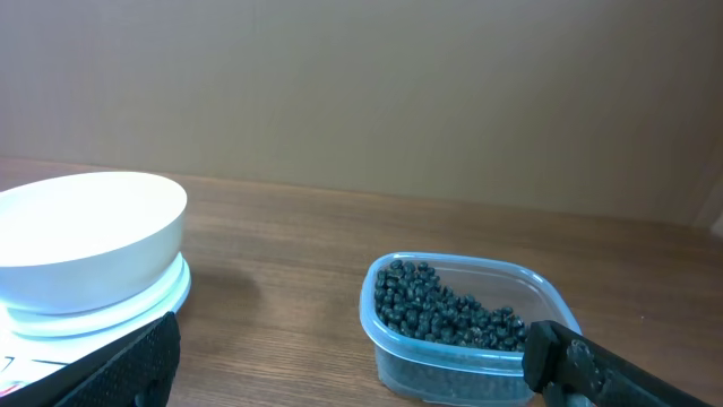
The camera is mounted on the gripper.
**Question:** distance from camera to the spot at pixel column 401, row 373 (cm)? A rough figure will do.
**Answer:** 27

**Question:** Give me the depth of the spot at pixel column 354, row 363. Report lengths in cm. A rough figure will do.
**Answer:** 31

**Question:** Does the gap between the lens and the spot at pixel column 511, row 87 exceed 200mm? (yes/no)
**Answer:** yes

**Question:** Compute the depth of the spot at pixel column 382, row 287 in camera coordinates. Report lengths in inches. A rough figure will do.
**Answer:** 12

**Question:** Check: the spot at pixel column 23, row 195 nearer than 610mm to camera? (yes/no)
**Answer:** yes

